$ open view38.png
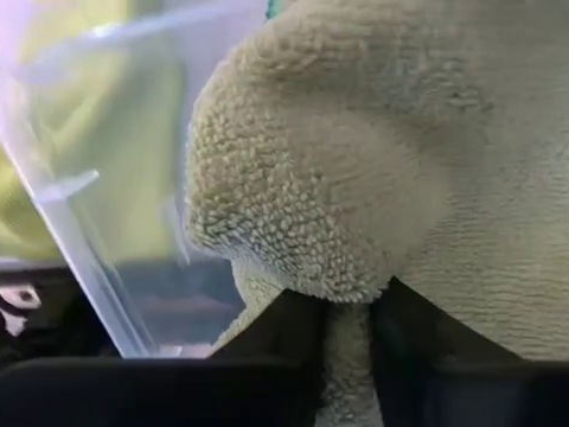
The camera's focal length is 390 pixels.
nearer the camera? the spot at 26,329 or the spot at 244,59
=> spot at 244,59
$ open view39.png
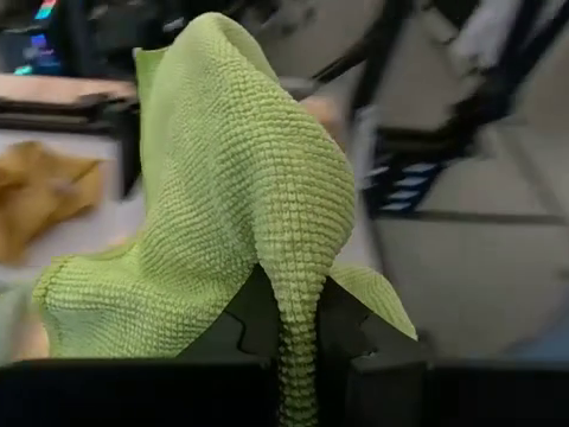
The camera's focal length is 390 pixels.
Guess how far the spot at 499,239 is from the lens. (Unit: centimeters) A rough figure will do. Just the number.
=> 186
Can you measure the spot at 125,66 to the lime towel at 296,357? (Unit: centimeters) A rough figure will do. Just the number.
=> 28
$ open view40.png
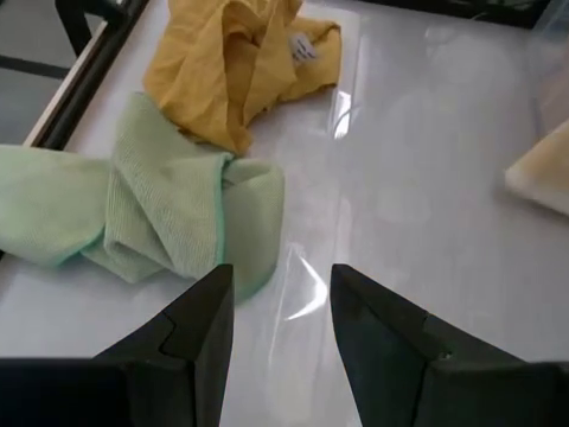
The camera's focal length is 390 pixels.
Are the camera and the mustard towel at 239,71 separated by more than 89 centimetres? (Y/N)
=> N
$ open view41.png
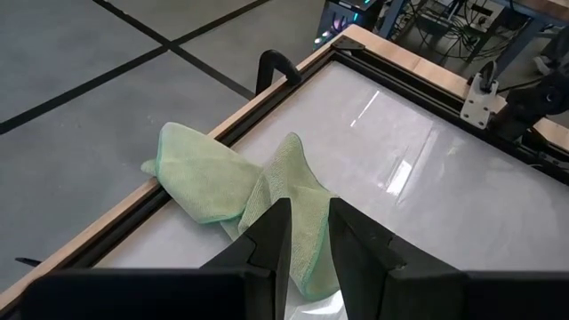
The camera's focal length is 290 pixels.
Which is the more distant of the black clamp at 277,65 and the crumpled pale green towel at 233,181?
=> black clamp
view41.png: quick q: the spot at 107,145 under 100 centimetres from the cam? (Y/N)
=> N
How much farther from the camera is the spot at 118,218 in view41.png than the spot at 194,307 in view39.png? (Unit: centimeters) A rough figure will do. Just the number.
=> 24
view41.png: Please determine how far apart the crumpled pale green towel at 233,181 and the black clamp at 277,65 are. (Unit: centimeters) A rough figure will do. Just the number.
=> 28
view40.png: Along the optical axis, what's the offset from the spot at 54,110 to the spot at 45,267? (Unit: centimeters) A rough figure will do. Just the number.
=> -6
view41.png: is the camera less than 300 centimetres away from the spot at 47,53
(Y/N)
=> Y
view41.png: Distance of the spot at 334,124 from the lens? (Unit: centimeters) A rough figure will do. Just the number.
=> 52
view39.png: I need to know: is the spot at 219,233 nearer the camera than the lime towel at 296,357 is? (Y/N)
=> N
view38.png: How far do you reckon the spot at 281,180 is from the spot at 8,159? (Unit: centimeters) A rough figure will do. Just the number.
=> 27
